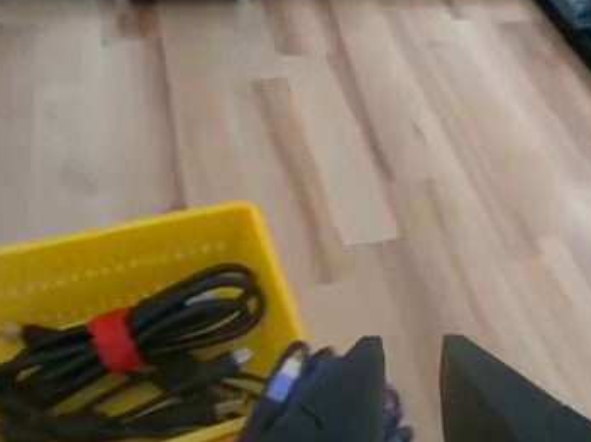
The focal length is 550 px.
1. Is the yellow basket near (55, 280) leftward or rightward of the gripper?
left
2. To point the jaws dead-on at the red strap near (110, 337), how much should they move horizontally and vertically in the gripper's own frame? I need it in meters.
Aligning the claw with the red strap near (110, 337) in the gripper's own frame takes 0.124 meters left and 0.060 meters down.
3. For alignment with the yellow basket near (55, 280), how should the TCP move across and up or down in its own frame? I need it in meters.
It's 0.159 meters left and 0.043 meters down in the gripper's frame.
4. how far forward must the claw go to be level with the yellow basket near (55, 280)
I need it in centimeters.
About 14.5 centimeters.
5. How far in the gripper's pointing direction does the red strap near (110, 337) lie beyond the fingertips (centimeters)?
It's 12.0 centimeters.
